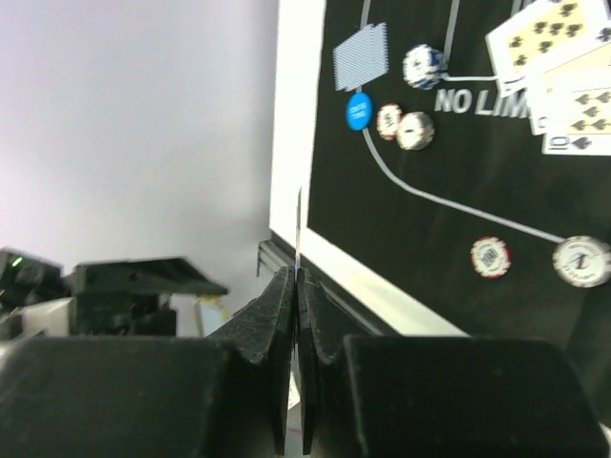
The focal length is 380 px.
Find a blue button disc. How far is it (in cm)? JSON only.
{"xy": [359, 109], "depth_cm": 51.6}
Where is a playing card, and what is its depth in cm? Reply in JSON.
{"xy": [579, 114], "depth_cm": 28.4}
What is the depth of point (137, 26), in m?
0.653
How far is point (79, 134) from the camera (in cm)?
66.1
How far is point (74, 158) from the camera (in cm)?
66.9
